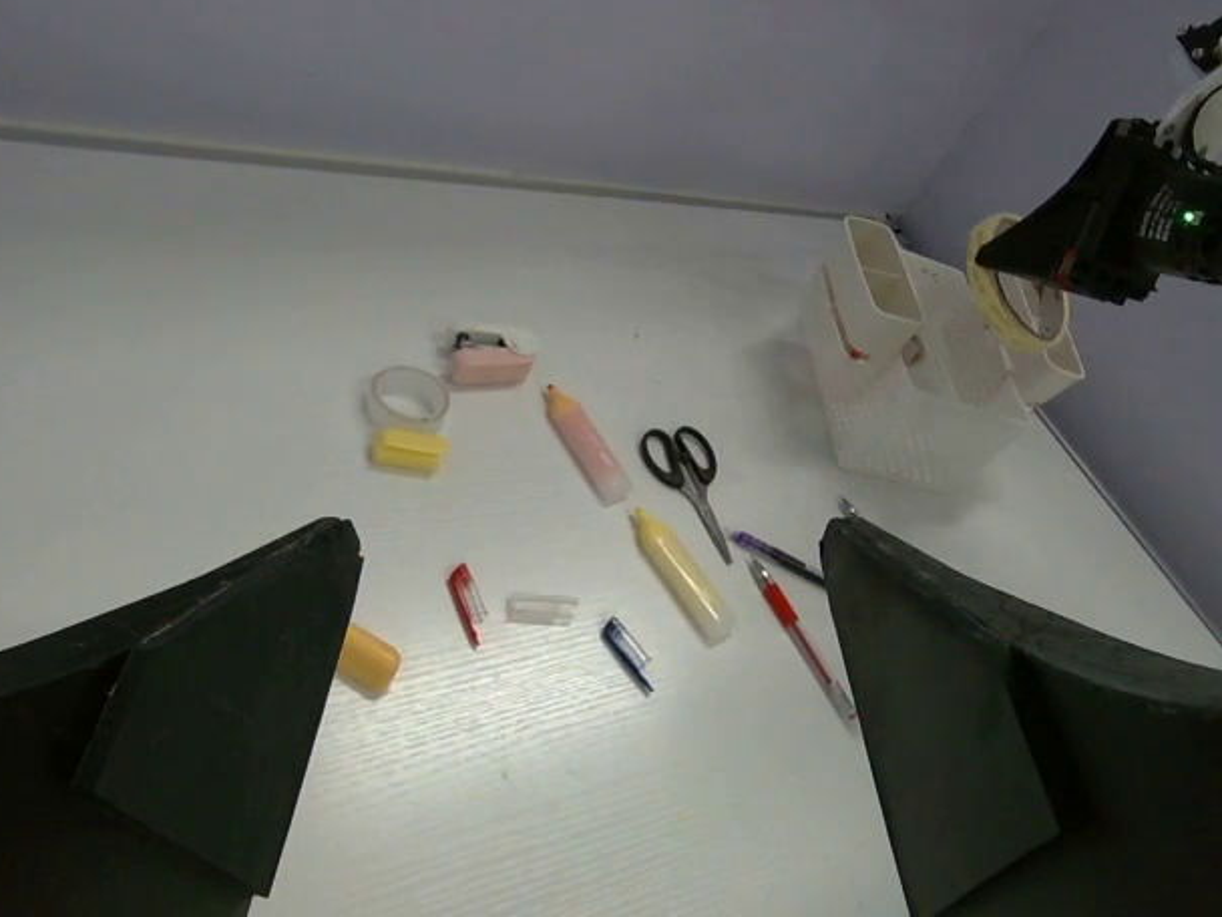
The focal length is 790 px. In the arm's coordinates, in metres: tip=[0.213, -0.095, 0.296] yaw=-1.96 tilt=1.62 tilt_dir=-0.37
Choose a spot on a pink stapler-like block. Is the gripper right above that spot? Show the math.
Pink stapler-like block: at (489, 354)
Spot straight below the gripper: (380, 884)
Gap right in the image ≈ 0.009 m
Gap up in the image ≈ 0.324 m
Image right, in the arm's axes = (cos(yaw), sin(yaw)) = (cos(-1.96), sin(-1.96)) = (-0.379, -0.925)
Image up, in the arm's axes = (-sin(yaw), cos(yaw)) = (0.925, -0.379)
Move = gap right · image right + gap up · image up = 0.009 · (-0.379, -0.925) + 0.324 · (0.925, -0.379) = (0.296, -0.131) m
Target = tip + move = (0.213, -0.095) + (0.296, -0.131) = (0.509, -0.226) m
Length of the move = √(0.296² + (-0.131)²) = 0.324 m
Lined up (within 0.02 m)? 0.324 ≥ 0.02, so no
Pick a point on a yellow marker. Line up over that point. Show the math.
Yellow marker: at (700, 600)
Spot straight below the gripper: (380, 884)
Gap right in the image ≈ 0.167 m
Gap up in the image ≈ 0.175 m
Image right, in the arm's axes = (cos(yaw), sin(yaw)) = (cos(-1.96), sin(-1.96)) = (-0.379, -0.925)
Image up, in the arm's axes = (-sin(yaw), cos(yaw)) = (0.925, -0.379)
Move = gap right · image right + gap up · image up = 0.167 · (-0.379, -0.925) + 0.175 · (0.925, -0.379) = (0.099, -0.221) m
Target = tip + move = (0.213, -0.095) + (0.099, -0.221) = (0.312, -0.316) m
Length of the move = √(0.099² + (-0.221)²) = 0.242 m
Lined up already (within 0.02 m)? 0.242 ≥ 0.02, so no
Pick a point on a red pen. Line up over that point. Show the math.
Red pen: at (776, 600)
Spot straight below the gripper: (380, 884)
Gap right in the image ≈ 0.228 m
Gap up in the image ≈ 0.190 m
Image right, in the arm's axes = (cos(yaw), sin(yaw)) = (cos(-1.96), sin(-1.96)) = (-0.379, -0.925)
Image up, in the arm's axes = (-sin(yaw), cos(yaw)) = (0.925, -0.379)
Move = gap right · image right + gap up · image up = 0.228 · (-0.379, -0.925) + 0.190 · (0.925, -0.379) = (0.089, -0.283) m
Target = tip + move = (0.213, -0.095) + (0.089, -0.283) = (0.302, -0.378) m
Length of the move = √(0.089² + (-0.283)²) = 0.297 m
Lined up already (within 0.02 m)? 0.297 ≥ 0.02, so no
